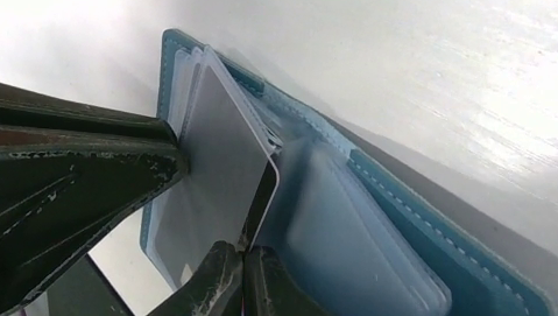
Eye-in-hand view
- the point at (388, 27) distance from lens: 12 cm.
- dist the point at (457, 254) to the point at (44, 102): 13 cm.
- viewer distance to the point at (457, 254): 11 cm.
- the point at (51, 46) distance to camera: 29 cm.
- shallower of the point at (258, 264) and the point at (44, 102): The point at (258, 264).
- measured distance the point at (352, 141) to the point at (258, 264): 4 cm.
